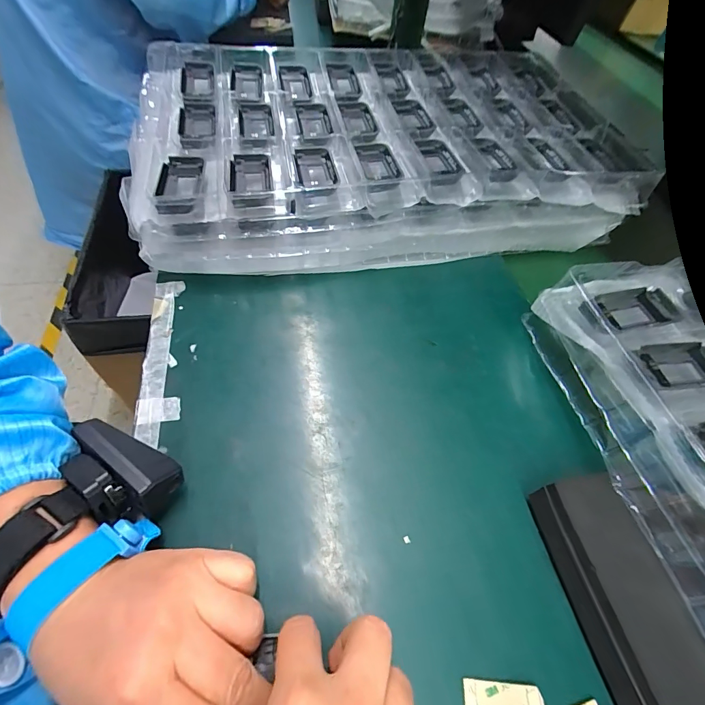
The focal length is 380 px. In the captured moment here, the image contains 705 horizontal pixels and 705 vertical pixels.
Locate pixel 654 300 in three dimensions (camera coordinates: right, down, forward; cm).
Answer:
(24.7, -4.3, 31.4)

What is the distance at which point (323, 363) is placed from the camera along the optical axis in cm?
32.8

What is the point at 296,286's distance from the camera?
39.1 centimetres

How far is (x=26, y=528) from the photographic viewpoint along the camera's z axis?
0.195 m

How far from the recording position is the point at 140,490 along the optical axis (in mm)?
219

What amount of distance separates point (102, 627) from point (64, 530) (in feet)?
0.198

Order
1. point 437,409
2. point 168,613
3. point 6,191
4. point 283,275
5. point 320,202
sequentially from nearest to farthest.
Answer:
1. point 168,613
2. point 437,409
3. point 320,202
4. point 283,275
5. point 6,191

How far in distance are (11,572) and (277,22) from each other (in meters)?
0.889

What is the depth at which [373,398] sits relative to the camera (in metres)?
0.311

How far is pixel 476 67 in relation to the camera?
530 millimetres

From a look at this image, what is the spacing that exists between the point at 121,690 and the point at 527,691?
7.94 inches

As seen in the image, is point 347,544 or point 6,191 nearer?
point 347,544

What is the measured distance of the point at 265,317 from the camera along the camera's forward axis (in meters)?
0.362

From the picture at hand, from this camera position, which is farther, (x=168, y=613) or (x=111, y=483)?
(x=111, y=483)

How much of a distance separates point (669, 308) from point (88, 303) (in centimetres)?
77.3

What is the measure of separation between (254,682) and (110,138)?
0.902 meters

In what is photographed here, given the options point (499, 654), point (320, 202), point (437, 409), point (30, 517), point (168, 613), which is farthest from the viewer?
point (320, 202)

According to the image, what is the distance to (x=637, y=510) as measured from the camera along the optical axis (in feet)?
0.780

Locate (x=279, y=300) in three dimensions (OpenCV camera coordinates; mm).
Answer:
(-72, -51, 376)

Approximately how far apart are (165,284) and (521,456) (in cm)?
34.6

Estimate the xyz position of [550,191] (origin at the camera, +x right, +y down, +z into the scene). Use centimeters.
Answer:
(20.1, -16.3, 38.9)

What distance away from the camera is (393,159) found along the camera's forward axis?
374 millimetres

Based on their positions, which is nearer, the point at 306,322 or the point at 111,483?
the point at 111,483
